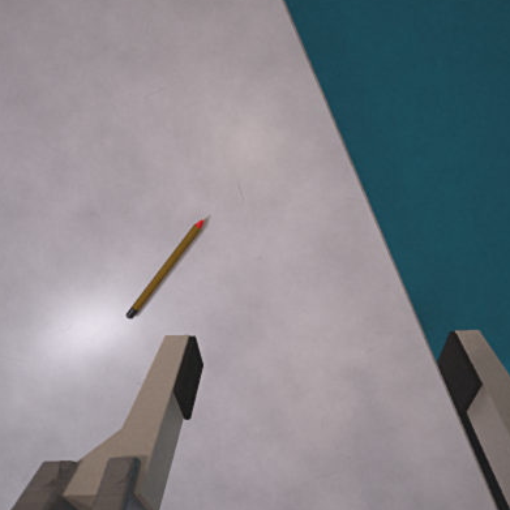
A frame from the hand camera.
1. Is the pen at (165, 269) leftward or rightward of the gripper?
Left, I think.
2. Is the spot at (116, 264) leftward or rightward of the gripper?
Left, I think.
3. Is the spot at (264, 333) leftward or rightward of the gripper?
Left, I think.
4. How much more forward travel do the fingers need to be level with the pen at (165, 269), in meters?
Still 0.155 meters.
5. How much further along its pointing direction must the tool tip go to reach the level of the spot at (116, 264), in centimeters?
16.8 centimeters in the pointing direction.
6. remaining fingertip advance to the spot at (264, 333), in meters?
0.124 meters more.
